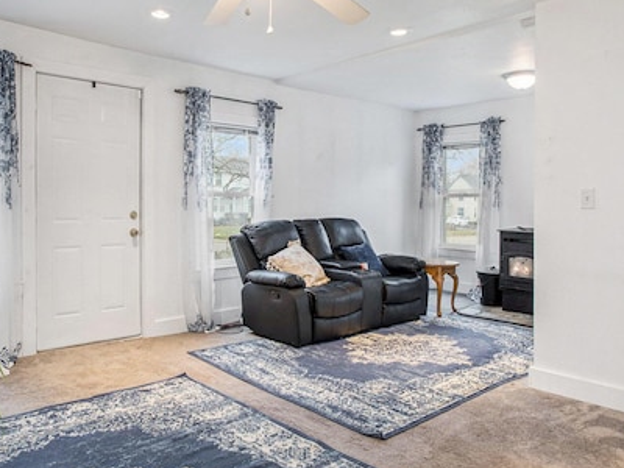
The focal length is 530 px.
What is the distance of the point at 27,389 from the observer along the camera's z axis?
128 inches

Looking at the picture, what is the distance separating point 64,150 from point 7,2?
1.16 meters

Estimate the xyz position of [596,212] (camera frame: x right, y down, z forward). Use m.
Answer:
(1.69, -0.13, 3.23)

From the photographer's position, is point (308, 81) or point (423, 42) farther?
point (308, 81)

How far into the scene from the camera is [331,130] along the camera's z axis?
624 centimetres

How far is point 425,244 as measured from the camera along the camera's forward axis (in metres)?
7.25

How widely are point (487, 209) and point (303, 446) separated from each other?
15.7ft

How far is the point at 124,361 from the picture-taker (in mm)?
3880

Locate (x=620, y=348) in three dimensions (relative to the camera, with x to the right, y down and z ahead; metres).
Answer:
(1.78, 0.66, 3.16)

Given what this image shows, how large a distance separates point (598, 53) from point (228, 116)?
321 cm

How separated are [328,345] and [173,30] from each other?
2760 millimetres

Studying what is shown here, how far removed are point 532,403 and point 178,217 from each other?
10.5ft

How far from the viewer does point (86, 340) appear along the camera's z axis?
4.29 meters

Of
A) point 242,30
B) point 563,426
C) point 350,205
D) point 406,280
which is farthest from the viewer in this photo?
point 350,205

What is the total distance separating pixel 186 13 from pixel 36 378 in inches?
105

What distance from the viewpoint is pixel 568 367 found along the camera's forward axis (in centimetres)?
337

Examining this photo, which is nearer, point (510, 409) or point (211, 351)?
point (510, 409)

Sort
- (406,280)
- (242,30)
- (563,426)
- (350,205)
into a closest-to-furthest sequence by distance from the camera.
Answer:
(563,426) < (242,30) < (406,280) < (350,205)

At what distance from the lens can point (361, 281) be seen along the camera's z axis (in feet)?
15.5

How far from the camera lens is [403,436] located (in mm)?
2713

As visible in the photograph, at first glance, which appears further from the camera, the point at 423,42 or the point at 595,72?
the point at 423,42

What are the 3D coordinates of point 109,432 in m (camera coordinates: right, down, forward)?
(-1.02, 1.00, 2.64)

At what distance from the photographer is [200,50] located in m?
4.43
